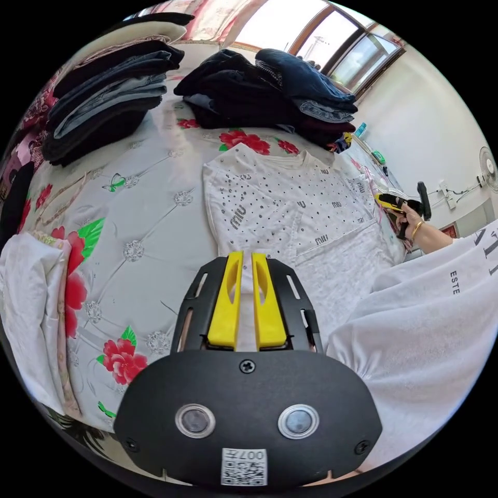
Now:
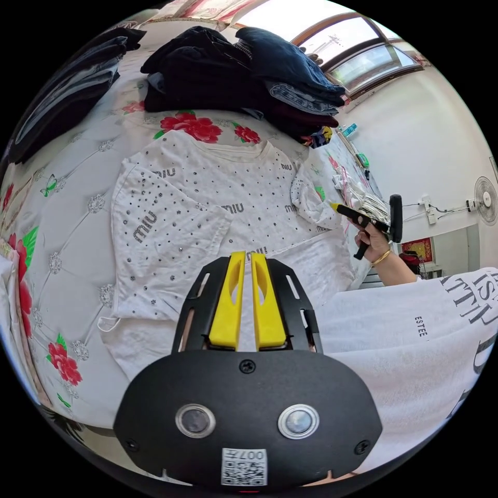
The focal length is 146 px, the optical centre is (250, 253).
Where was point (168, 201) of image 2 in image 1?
[252, 198]
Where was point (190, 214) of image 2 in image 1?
[271, 208]
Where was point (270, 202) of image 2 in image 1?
[321, 200]
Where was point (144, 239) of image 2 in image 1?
[239, 227]
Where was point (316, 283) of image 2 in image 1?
[366, 265]
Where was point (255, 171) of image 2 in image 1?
[305, 176]
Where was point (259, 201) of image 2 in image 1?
[313, 199]
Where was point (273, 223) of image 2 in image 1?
[327, 216]
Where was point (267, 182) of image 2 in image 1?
[315, 185]
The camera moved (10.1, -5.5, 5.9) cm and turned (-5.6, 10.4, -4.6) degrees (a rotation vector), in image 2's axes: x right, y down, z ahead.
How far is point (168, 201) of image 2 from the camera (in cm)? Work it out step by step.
In image 1: (252, 198)
Lens distortion: too large to triangulate
Depth by eye ≈ 21.5 cm
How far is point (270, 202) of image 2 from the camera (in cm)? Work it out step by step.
In image 1: (321, 200)
Lens distortion: too large to triangulate
Depth by eye ≈ 33.0 cm
